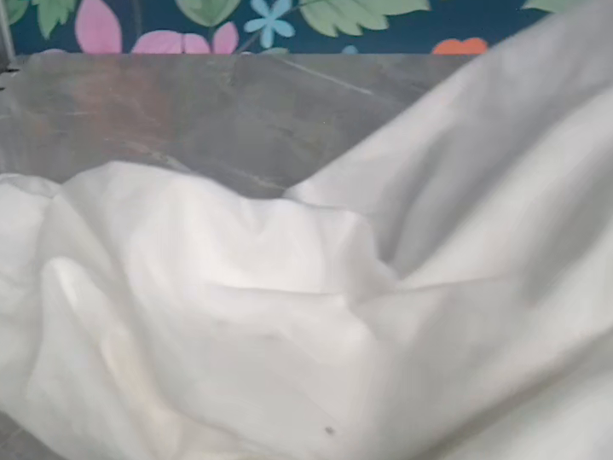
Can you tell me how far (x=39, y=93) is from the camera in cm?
36.1

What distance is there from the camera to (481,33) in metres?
0.447

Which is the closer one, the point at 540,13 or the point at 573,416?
the point at 573,416

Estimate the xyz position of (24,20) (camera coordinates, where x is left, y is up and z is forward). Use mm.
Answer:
(222, 157, 438)

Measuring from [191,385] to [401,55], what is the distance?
1.012ft

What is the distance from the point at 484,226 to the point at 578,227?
0.019 metres

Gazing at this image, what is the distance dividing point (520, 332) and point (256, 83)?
264 mm

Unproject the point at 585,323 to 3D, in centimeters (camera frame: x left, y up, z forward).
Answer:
(-5.8, -2.1, 14.9)

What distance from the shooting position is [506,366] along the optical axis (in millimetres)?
147

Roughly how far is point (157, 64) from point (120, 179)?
0.248 meters

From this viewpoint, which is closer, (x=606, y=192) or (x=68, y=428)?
(x=68, y=428)

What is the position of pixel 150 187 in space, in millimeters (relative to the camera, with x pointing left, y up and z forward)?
(47, 12, 170)

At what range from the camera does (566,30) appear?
22.5 cm

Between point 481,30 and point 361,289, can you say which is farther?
point 481,30

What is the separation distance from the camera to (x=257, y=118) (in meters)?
0.346

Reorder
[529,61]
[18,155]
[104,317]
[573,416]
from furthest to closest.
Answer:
[18,155]
[529,61]
[104,317]
[573,416]

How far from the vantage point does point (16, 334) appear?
0.535 feet

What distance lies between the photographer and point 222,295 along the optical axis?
0.163 meters

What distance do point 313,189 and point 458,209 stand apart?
0.060 metres

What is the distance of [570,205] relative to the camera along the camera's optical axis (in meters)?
0.170

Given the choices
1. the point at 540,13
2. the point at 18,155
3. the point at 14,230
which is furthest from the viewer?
the point at 540,13

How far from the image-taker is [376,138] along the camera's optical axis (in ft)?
0.794

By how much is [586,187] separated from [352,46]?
0.984 feet
